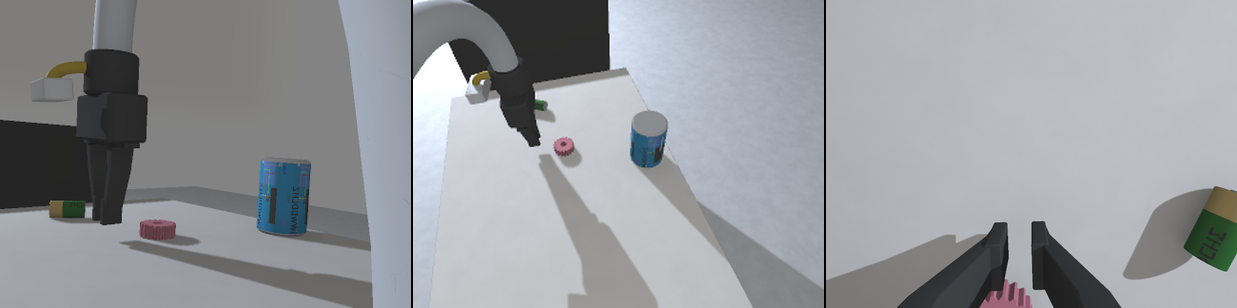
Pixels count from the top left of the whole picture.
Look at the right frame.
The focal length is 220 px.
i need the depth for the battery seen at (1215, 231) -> From the lens, the battery seen at (1215, 231) is about 146 mm away.
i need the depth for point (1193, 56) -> From the lens, point (1193, 56) is about 155 mm away.
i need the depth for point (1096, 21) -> From the lens, point (1096, 21) is about 151 mm away.
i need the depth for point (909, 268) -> From the lens, point (909, 268) is about 168 mm away.
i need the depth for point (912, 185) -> From the lens, point (912, 185) is about 161 mm away.
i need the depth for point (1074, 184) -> From the lens, point (1074, 184) is about 163 mm away.
